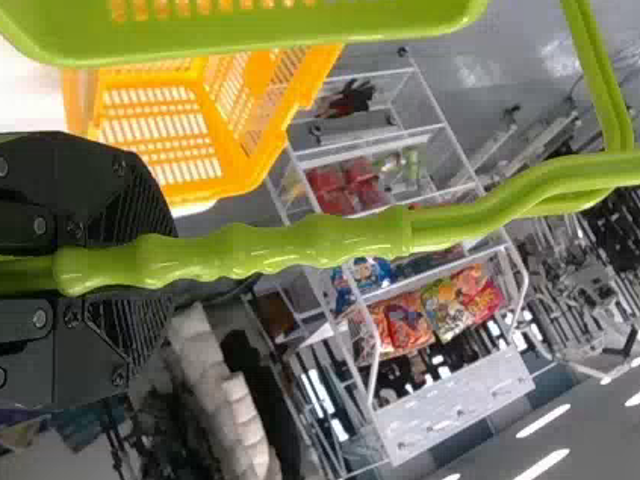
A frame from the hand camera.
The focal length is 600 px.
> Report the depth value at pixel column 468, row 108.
roughly 131.2 in
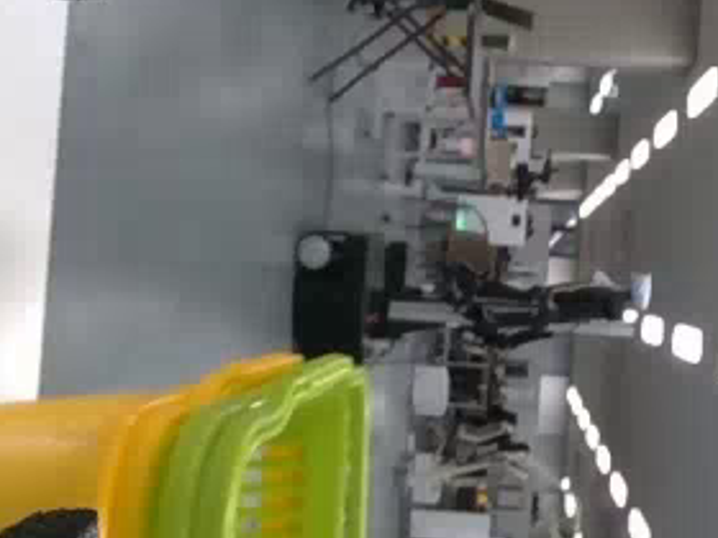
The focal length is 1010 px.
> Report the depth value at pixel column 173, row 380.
roughly 121.0 in
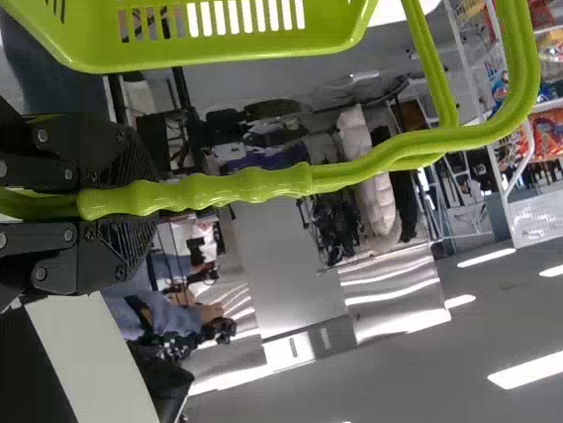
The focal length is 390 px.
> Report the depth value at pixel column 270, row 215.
roughly 179.8 in
